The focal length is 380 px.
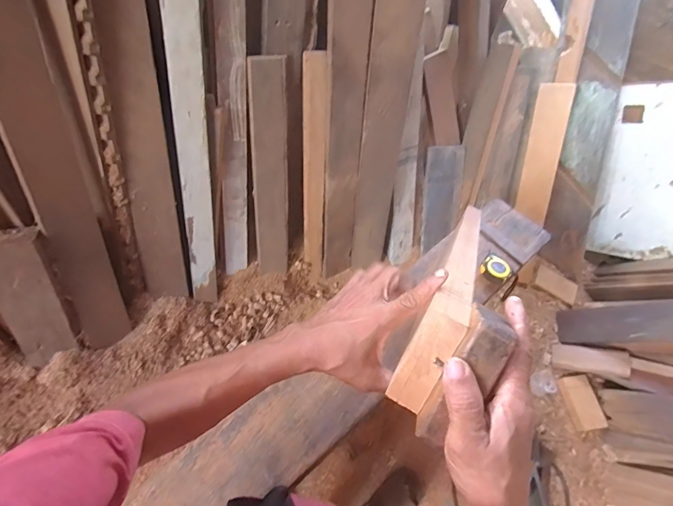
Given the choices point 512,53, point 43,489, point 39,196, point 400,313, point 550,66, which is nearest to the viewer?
point 43,489

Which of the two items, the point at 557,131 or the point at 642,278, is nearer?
the point at 557,131

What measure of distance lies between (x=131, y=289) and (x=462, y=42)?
1.30m

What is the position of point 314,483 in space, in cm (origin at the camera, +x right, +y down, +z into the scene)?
(-7.2, 72.4, 125.6)

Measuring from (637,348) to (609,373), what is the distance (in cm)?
12.4

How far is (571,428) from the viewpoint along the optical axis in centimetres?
135.6

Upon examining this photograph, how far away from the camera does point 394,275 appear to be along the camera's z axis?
427 millimetres

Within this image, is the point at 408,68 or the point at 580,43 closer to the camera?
the point at 408,68

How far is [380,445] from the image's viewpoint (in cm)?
131.7

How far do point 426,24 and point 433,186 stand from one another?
22.36 inches

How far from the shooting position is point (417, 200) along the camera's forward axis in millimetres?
1430

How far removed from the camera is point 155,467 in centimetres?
73.5

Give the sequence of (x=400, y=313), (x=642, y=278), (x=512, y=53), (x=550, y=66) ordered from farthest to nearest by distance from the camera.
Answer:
(x=642, y=278), (x=550, y=66), (x=512, y=53), (x=400, y=313)

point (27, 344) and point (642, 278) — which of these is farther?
point (642, 278)

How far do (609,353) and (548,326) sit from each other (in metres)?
0.20

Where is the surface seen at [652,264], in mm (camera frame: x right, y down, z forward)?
(1204, 37, 1485)

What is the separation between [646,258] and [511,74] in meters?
0.94

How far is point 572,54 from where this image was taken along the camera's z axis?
1207mm

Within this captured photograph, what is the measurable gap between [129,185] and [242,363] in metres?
0.73

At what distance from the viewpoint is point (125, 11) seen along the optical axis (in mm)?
739

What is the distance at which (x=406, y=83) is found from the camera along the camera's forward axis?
1.03 metres

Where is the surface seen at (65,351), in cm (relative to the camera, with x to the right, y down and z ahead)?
(-71.1, 25.5, 100.0)

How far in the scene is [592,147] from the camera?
52.43 inches
